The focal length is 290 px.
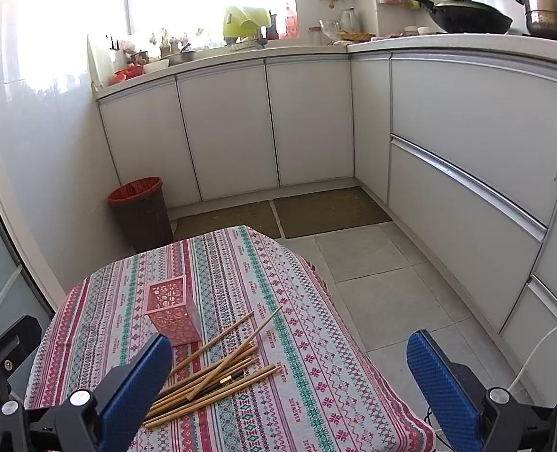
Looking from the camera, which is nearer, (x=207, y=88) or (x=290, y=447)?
(x=290, y=447)

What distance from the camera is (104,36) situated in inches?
43.69

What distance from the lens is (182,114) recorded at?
1.241m

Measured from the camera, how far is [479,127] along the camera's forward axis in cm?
55.9

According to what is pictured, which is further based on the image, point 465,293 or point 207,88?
point 207,88

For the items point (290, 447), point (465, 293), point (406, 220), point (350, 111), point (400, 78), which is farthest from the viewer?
point (350, 111)

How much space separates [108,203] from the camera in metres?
1.180

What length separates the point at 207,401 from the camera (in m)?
0.378

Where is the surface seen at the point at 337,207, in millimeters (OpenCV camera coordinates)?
(287, -94, 1415)

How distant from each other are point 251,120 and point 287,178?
0.361 metres

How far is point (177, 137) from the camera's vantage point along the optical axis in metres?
1.289

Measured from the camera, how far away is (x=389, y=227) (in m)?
1.215

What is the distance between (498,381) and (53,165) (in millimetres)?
1502

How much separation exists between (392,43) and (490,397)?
105.7 cm

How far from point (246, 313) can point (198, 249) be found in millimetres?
265

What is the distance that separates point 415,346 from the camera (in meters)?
0.096

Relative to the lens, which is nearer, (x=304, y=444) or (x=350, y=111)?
(x=304, y=444)

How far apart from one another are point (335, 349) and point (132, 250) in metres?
1.204

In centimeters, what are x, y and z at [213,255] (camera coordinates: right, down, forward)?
(-16.4, 7.2, 71.7)

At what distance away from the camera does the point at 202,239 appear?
77.2 cm

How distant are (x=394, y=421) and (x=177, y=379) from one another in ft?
1.153

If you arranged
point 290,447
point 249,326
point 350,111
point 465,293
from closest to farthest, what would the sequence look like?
point 290,447 → point 249,326 → point 465,293 → point 350,111

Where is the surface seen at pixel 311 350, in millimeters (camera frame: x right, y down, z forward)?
(53, 204, 448)
